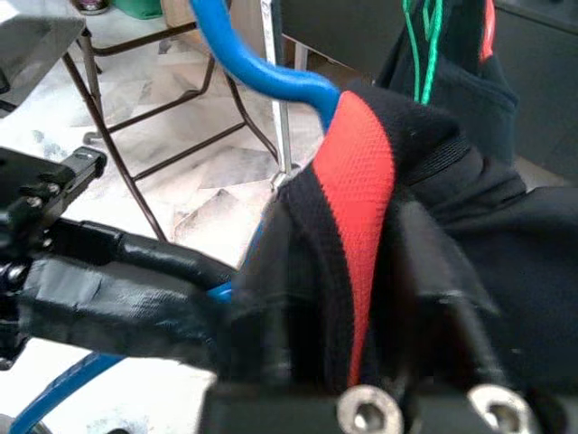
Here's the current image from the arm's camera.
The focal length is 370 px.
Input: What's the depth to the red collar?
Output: 6.3 cm.
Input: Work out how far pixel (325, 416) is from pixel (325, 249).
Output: 2.8 cm.
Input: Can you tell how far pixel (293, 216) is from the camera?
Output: 6.6 cm.
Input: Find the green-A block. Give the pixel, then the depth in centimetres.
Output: Not in view.
